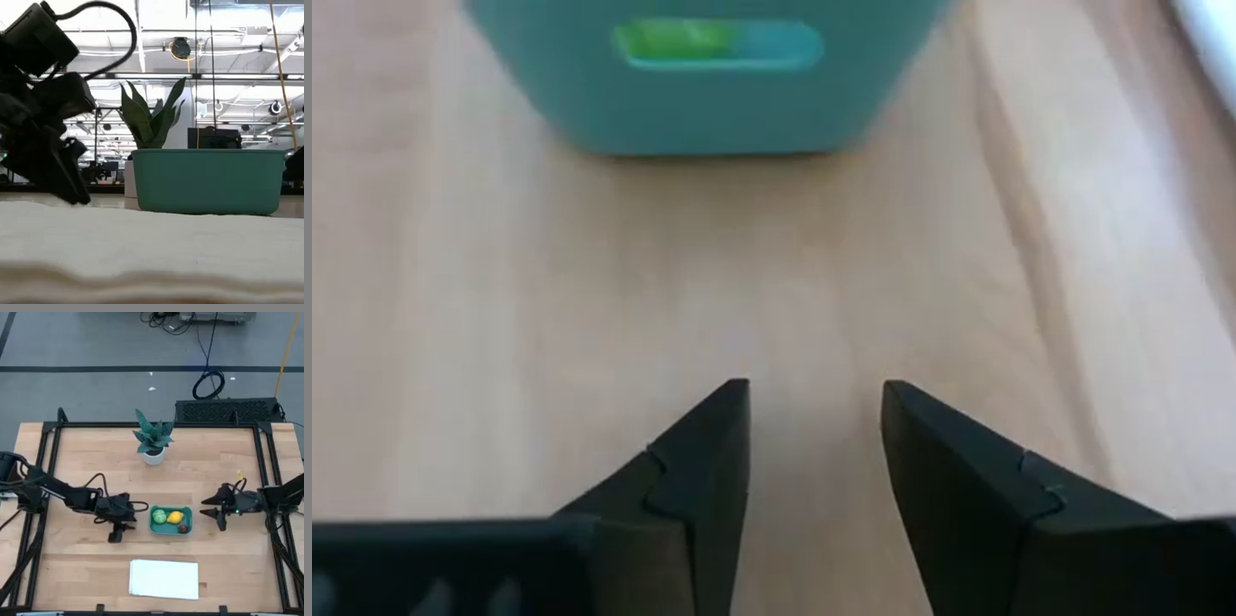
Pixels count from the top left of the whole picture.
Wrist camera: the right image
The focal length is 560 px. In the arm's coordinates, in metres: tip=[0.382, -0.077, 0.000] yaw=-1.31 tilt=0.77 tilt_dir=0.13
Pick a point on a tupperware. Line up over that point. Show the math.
Tupperware: at (715, 95)
Going straight down, the gripper lands at: (816, 415)
Gap right in the picture ≈ -0.024 m
Gap up in the picture ≈ 0.054 m
Picture right, in the arm's axes = (cos(yaw), sin(yaw)) = (cos(-1.31), sin(-1.31)) = (0.258, -0.966)
Picture up, in the arm's axes = (-sin(yaw), cos(yaw)) = (0.966, 0.258)
Move = gap right * picture right + gap up * picture up = -0.024 * (0.258, -0.966) + 0.054 * (0.966, 0.258) = (0.046, 0.037) m
Target = tip + move = (0.382, -0.077) + (0.046, 0.037) = (0.428, -0.040) m
Length of the move = sqrt(0.046^2 + 0.037^2) = 0.059 m
Already lined up (within 0.02 m)? 0.059 >= 0.02, so no
